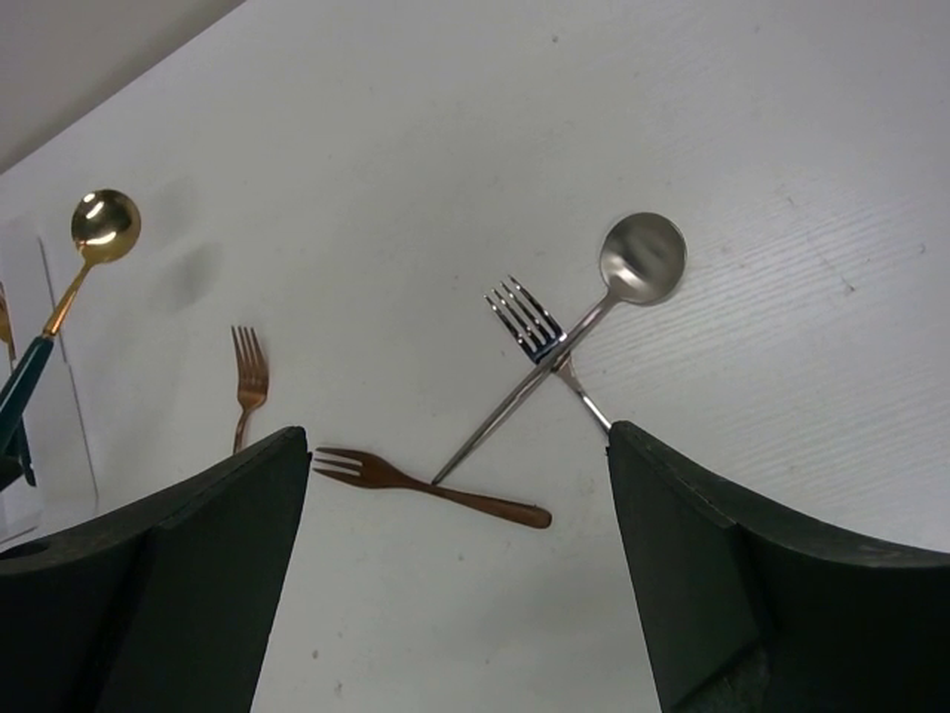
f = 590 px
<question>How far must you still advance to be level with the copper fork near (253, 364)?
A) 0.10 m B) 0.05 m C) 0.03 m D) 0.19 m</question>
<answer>D</answer>
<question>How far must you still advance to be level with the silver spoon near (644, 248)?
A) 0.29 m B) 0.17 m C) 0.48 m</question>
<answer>B</answer>
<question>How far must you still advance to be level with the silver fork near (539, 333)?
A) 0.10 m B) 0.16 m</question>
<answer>B</answer>
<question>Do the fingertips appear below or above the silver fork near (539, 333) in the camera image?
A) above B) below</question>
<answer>B</answer>
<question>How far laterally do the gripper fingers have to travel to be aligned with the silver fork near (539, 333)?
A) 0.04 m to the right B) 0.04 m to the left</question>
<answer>A</answer>
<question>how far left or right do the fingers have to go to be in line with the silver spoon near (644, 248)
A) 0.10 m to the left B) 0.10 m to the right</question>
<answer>B</answer>
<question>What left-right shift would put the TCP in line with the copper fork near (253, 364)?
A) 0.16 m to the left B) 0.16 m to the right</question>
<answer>A</answer>
